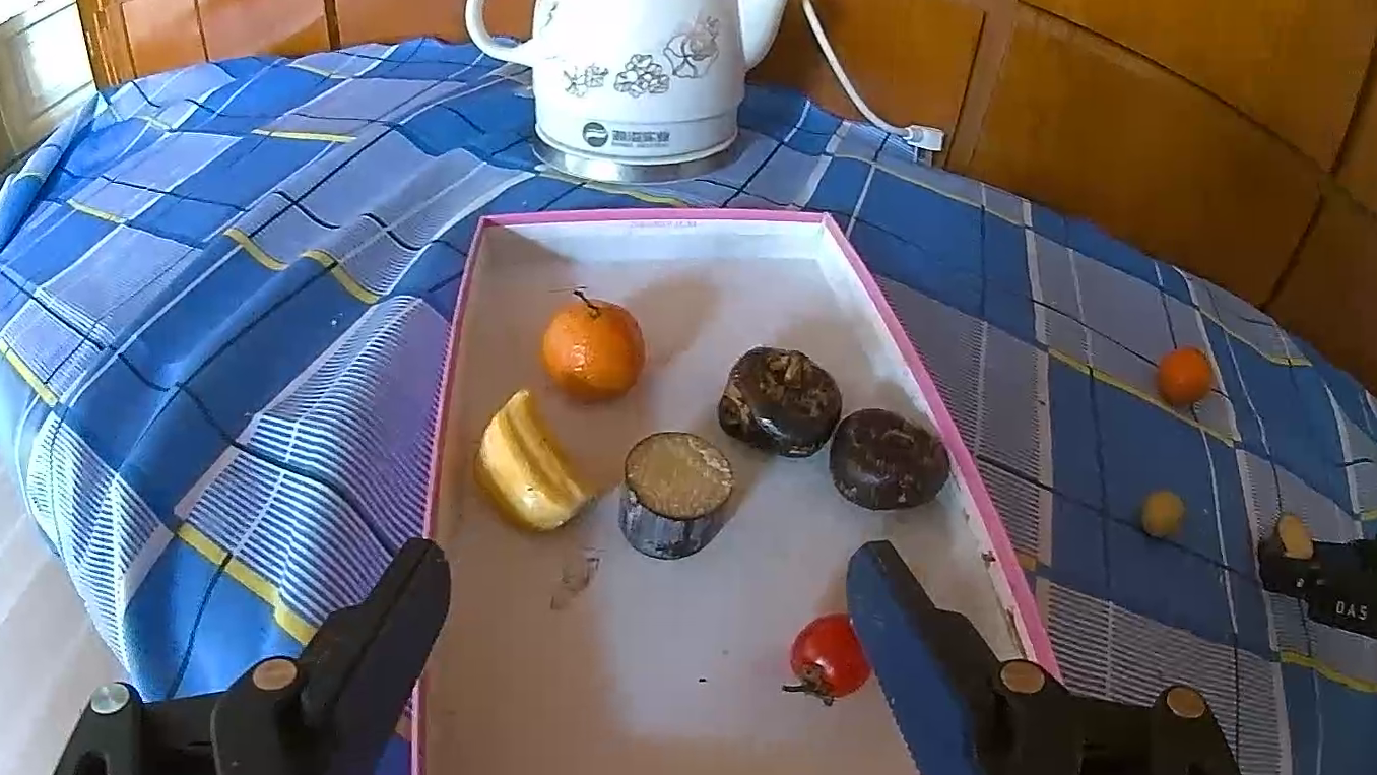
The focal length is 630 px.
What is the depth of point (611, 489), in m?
0.22
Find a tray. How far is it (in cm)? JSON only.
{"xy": [787, 287], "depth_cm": 31.3}
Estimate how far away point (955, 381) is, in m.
0.28
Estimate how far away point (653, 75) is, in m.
0.35
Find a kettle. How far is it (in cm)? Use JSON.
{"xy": [640, 44], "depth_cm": 33.5}
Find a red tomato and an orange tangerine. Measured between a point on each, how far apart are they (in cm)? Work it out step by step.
Red tomato: pixel (829, 657), depth ≈ 15.9 cm
Orange tangerine: pixel (594, 348), depth ≈ 23.6 cm
Offset across the image ≈ 11.5 cm
Depth offset = 23.6 - 15.9 = 7.7 cm
Distance = sqrt(offset across the image^2 + depth offset^2) = sqrt(11.5^2 + 7.7^2) = 13.8 cm
